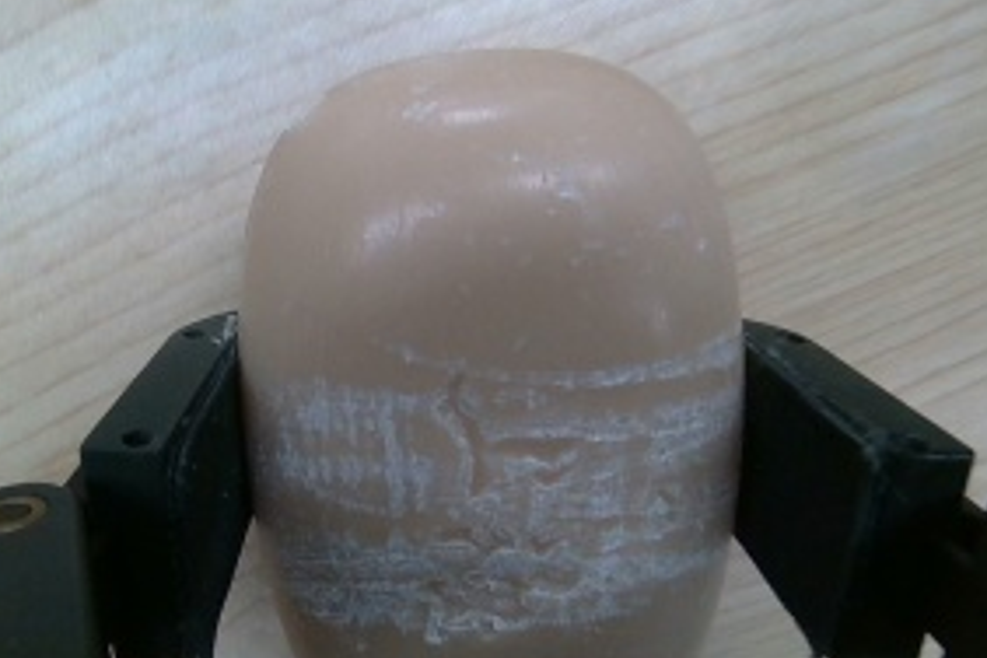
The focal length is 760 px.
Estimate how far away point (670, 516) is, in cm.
7.5
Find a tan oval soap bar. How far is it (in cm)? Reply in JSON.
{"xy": [491, 320], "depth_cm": 6.9}
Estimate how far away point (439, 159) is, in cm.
6.9
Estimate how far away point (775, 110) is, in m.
0.113
